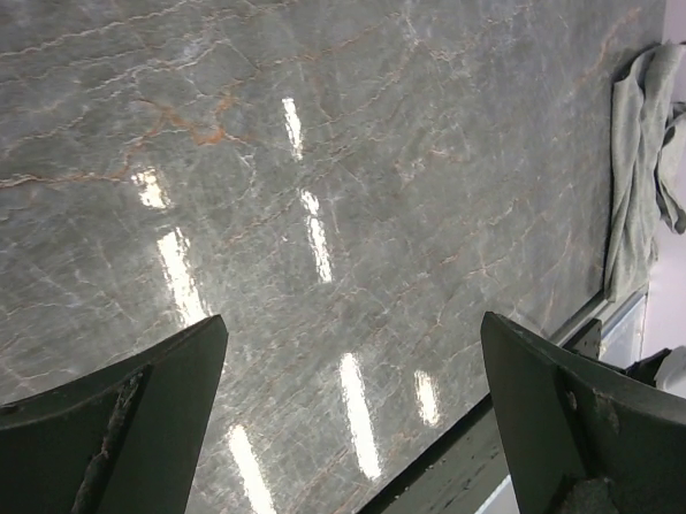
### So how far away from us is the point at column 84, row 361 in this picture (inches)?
about 8.0 inches

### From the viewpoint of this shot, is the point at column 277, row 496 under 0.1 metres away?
no

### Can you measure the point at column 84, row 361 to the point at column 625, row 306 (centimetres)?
about 71.5 centimetres

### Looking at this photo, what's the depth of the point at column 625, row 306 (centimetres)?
about 66.5 centimetres

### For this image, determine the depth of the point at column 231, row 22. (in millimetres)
about 215 millimetres

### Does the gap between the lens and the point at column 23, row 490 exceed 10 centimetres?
no

